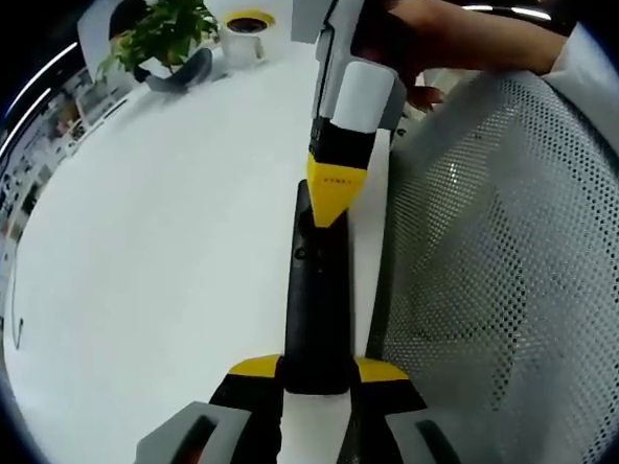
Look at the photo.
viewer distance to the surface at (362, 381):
0.075 meters
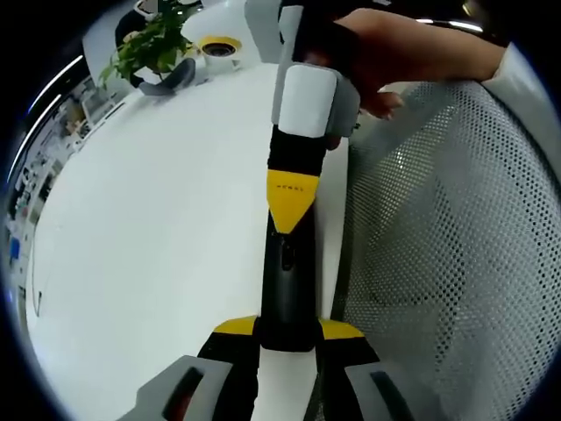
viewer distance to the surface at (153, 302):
0.125 meters
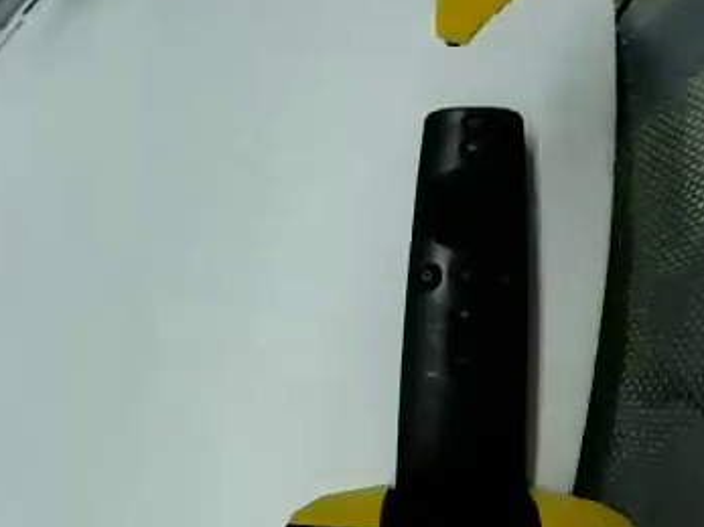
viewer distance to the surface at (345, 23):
0.205 meters
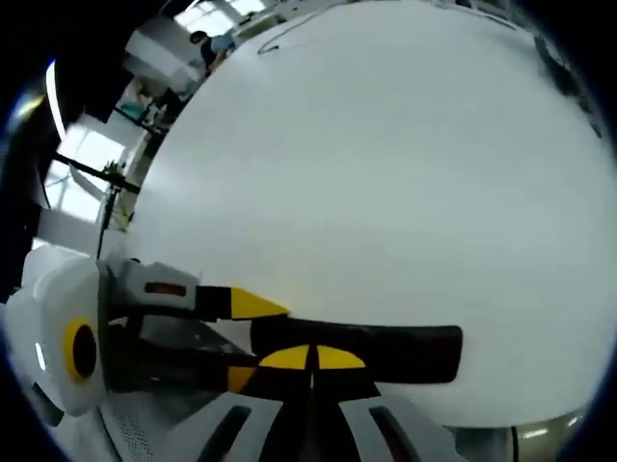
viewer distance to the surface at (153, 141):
1.281 meters
